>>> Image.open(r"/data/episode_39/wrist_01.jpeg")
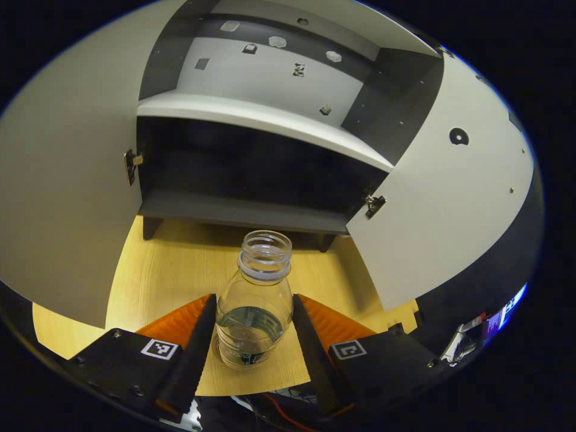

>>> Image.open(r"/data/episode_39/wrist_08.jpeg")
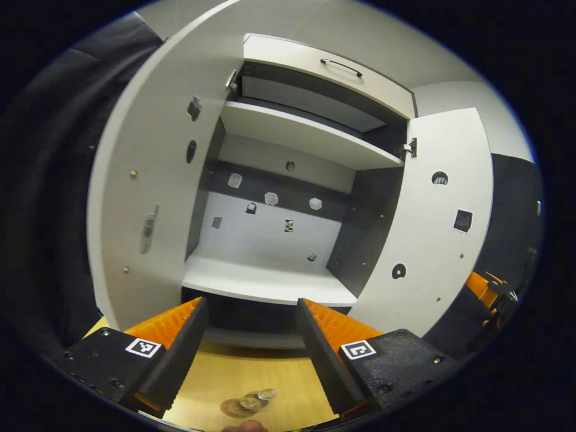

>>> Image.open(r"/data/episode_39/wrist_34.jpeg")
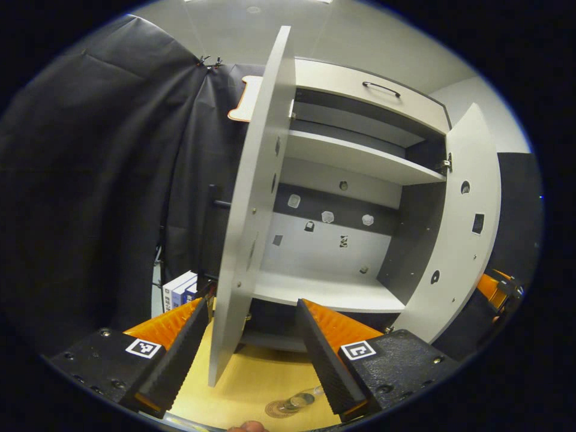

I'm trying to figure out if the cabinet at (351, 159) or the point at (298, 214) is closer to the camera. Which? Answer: the cabinet at (351, 159)
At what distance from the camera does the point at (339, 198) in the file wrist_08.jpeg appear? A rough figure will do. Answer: 0.71 m
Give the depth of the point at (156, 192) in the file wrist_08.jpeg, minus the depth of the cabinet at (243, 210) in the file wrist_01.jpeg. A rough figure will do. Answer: -0.18 m
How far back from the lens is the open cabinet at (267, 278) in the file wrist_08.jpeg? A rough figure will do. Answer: 0.47 m
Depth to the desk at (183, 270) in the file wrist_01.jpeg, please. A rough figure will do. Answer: 0.33 m
